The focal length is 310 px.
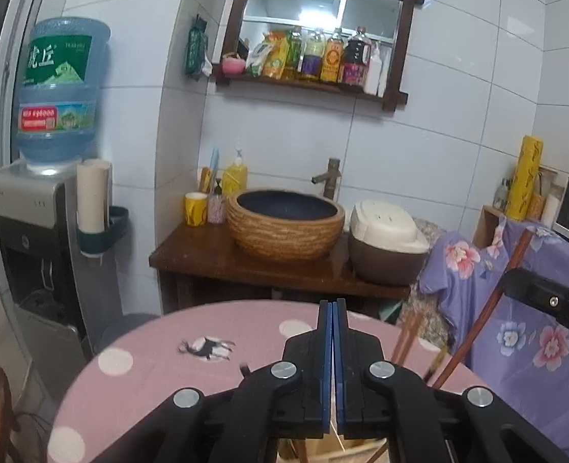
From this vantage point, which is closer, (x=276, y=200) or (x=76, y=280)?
(x=76, y=280)

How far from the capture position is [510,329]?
0.860 metres

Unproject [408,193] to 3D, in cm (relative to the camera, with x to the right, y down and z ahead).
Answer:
(52.5, -16.4, 124.5)

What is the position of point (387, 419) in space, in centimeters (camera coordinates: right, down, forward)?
(2.3, 4.5, 6.1)

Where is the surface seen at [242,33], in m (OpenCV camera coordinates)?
(-0.198, -0.788, 1.068)

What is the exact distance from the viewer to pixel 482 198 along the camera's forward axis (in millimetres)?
1228

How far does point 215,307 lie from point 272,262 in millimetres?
286

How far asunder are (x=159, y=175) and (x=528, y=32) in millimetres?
1698

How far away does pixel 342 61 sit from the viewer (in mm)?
991

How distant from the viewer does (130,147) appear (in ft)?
2.721

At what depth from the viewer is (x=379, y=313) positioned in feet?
3.131

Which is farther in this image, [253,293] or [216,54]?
[216,54]

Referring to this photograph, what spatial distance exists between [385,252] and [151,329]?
0.607 m

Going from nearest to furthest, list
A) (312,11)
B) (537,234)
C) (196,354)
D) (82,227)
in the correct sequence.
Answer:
(196,354) → (82,227) → (537,234) → (312,11)

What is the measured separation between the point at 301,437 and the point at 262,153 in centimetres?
121.2

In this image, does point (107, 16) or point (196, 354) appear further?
point (107, 16)

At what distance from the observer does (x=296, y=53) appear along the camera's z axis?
1.010m

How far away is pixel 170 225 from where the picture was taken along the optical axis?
40.60 inches

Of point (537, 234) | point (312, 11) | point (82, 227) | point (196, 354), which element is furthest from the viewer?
point (312, 11)

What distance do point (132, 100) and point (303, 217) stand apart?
71.1cm

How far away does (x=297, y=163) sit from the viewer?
1226 millimetres

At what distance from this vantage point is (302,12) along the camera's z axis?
3.342 ft

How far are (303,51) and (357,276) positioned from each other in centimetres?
81.1
